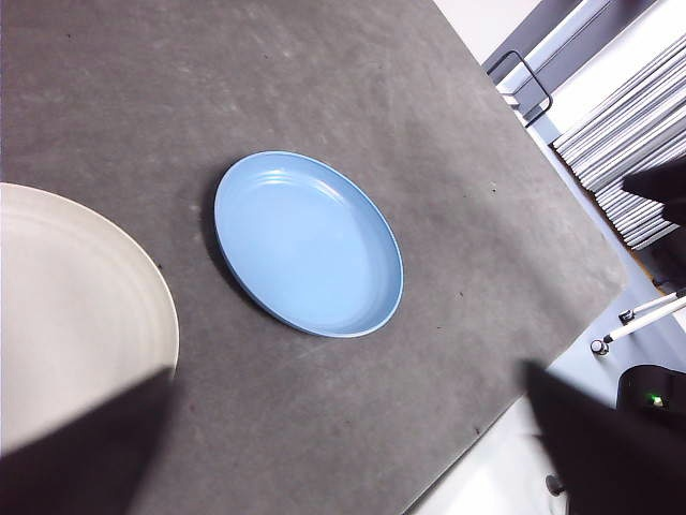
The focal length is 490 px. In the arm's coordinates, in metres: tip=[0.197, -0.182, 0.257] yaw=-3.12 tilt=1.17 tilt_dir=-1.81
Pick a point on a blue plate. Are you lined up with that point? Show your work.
Blue plate: pixel (309, 241)
Spot straight below the gripper: below the image
Error right in the image ≈ 0.081 m
Error up in the image ≈ 0.262 m
Image right, in the arm's axes = (cos(yaw), sin(yaw)) = (cos(-3.12), sin(-3.12)) = (-1.000, -0.022)
Image up, in the arm's axes = (-sin(yaw), cos(yaw)) = (0.022, -1.000)
Move = error right × image right + error up × image up = 0.081 × (-1.000, -0.022) + 0.262 × (0.022, -1.000) = (-0.075, -0.264) m
Goal = tip + move = (0.197, -0.182) + (-0.075, -0.264) = (0.122, -0.446) m
Distance to move = √((-0.075)² + (-0.264)²) = 0.274 m
Lined up (within 0.02 m)? 0.274 ≥ 0.02, so no
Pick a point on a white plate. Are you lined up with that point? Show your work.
White plate: pixel (75, 311)
Spot straight below the gripper: below the image
Error right in the image ≈ -0.077 m
Error up in the image ≈ 0.127 m
Image right, in the arm's axes = (cos(yaw), sin(yaw)) = (cos(-3.12), sin(-3.12)) = (-1.000, -0.022)
Image up, in the arm's axes = (-sin(yaw), cos(yaw)) = (0.022, -1.000)
Move = error right × image right + error up × image up = -0.077 × (-1.000, -0.022) + 0.127 × (0.022, -1.000) = (0.080, -0.125) m
Goal = tip + move = (0.197, -0.182) + (0.080, -0.125) = (0.277, -0.307) m
Distance to move = √(0.080² + (-0.125)²) = 0.148 m
Lined up (within 0.02 m)? 0.148 ≥ 0.02, so no
